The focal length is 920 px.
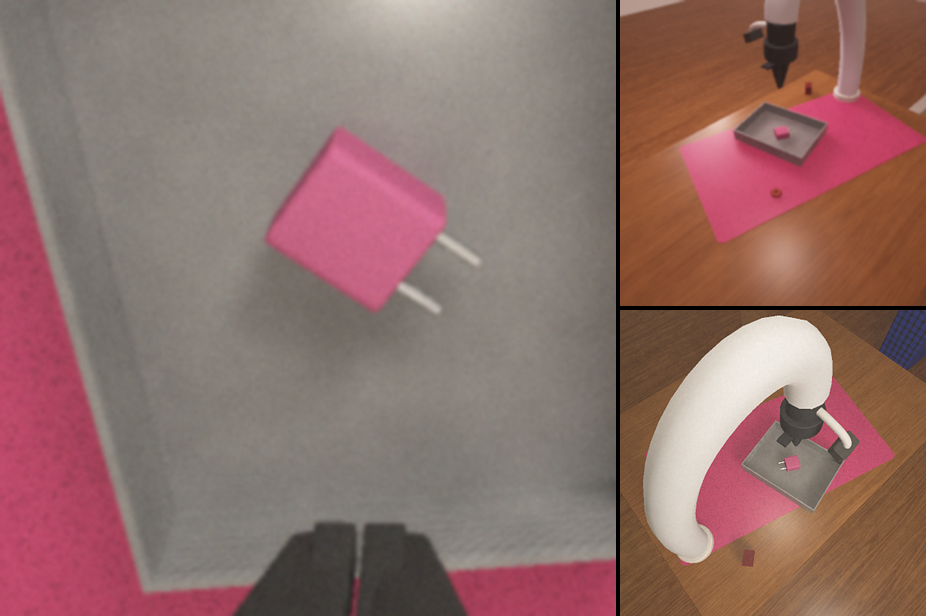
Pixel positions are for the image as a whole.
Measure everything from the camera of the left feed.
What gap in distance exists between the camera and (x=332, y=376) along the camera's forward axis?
0.972ft

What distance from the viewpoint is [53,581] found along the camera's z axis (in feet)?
1.157

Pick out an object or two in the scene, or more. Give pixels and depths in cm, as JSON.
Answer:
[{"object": "tray", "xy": [406, 25], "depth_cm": 24.3}, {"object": "charger", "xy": [362, 223], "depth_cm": 24.7}]

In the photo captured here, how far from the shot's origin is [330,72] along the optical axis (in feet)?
0.826

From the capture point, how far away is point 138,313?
0.294 metres

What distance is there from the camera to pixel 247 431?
12.19 inches

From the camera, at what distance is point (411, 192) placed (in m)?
0.246

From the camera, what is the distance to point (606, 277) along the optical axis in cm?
27.0

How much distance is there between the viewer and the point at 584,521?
11.31 inches
